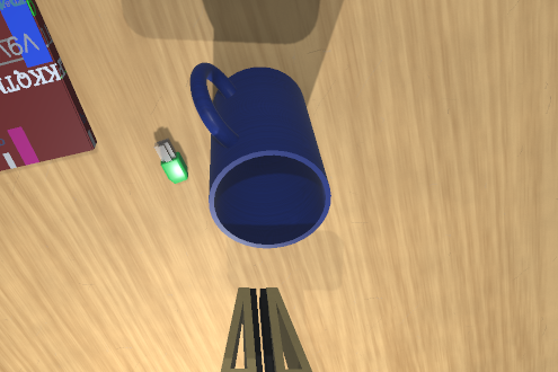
Lateral offset, tool tip to the plug seen at (171, 161), in millimeters? A rough figure will do. Don't use digits.
left: forty-four millimetres
Which is closest to the pincers, point (370, 124) or the mug seen at (263, 184)?
the mug seen at (263, 184)
Tell me the distance from the camera to the plug seen at (171, 161). [millimeters] A rough figure will do. Don't use digits.
four hundred nine millimetres
Measure the gap from the fingertips to point (197, 107). [millimeters] A rough figure will do. Don't use digits.
one hundred seventy-one millimetres
